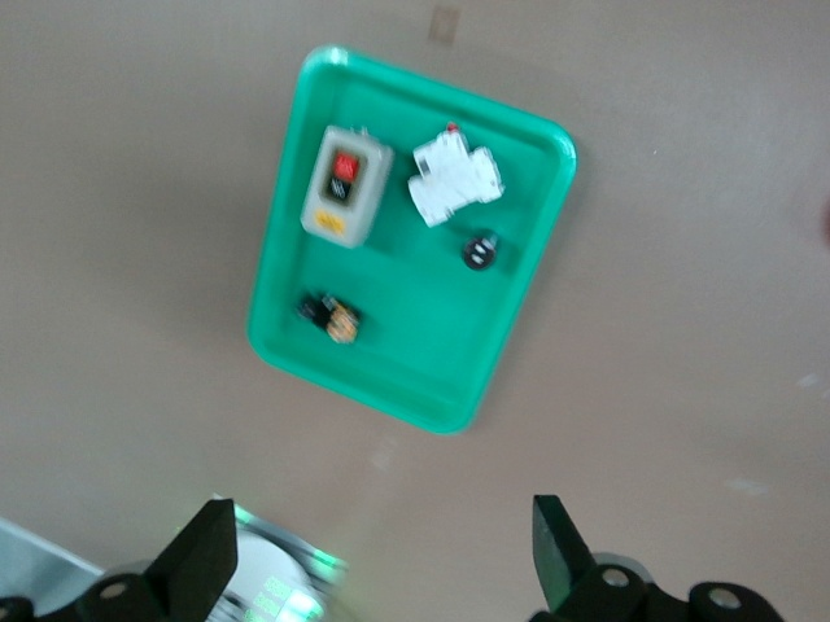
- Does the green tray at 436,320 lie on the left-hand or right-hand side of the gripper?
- Right.
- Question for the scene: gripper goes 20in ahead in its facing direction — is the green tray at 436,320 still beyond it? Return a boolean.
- False
